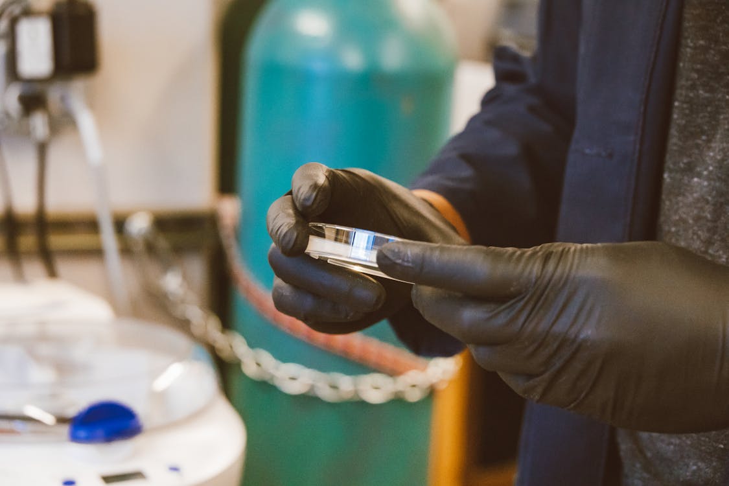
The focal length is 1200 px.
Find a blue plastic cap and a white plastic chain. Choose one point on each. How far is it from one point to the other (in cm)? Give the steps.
Blue plastic cap: pixel (104, 423), depth ≈ 91.1 cm
White plastic chain: pixel (262, 358), depth ≈ 132.2 cm
Offset across the image ≈ 8.5 cm
Depth offset = 132.2 - 91.1 = 41.1 cm
Distance = √(offset across the image² + depth offset²) = √(8.5² + 41.1²) = 42.0 cm
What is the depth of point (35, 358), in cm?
103.0
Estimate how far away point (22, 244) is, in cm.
130.3
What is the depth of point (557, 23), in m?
0.961
